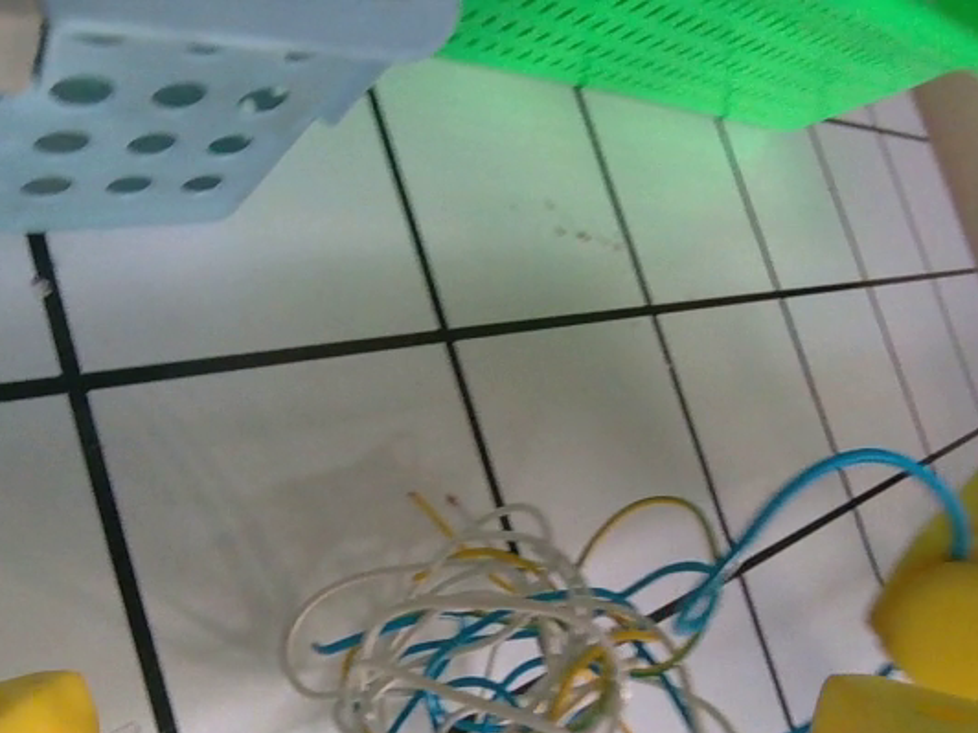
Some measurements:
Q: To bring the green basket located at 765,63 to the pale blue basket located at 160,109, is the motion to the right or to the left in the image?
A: left
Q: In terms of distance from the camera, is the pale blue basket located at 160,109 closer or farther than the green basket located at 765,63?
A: closer
